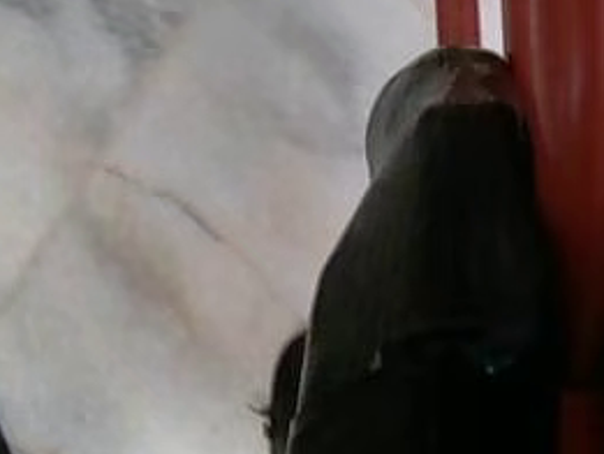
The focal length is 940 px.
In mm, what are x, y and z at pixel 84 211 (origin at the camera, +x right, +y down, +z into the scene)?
(-145, -12, 669)

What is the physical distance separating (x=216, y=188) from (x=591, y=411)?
0.594m

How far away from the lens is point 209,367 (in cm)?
66.2

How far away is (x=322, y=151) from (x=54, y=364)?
0.759 ft

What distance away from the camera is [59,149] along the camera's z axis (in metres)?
0.670

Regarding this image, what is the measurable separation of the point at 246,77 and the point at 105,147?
0.107 metres

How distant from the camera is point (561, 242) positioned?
2.46 inches

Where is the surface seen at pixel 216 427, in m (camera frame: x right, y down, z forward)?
(-0.055, 0.134, 0.663)

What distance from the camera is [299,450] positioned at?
0.075m

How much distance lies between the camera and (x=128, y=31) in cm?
66.0

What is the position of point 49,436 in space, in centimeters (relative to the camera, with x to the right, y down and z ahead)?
(-16.6, 13.9, 68.1)

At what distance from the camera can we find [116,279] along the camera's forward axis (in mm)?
668

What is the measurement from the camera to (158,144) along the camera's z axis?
0.659 meters

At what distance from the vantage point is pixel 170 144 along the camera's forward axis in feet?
2.159

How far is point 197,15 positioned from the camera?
2.138 feet
